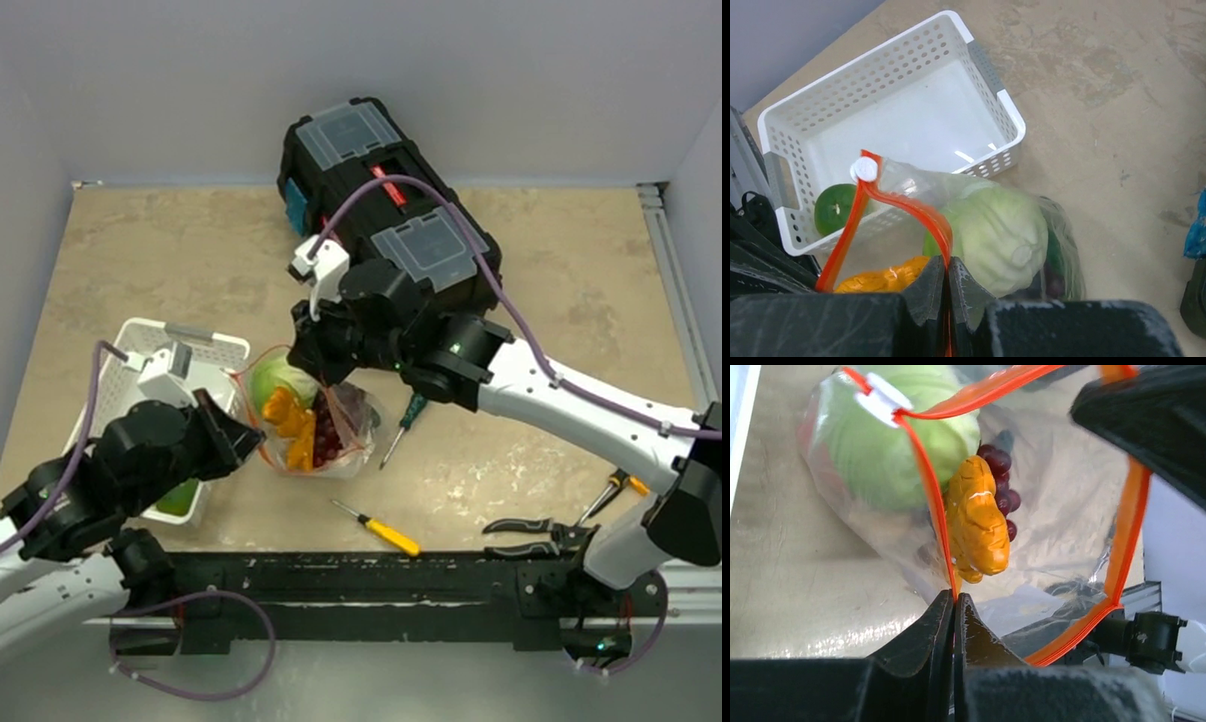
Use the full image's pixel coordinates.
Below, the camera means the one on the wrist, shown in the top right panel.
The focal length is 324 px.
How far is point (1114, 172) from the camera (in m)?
0.381
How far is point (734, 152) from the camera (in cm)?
52.7
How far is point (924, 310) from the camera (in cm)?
8.0
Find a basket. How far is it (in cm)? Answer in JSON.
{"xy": [875, 70], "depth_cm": 43.9}
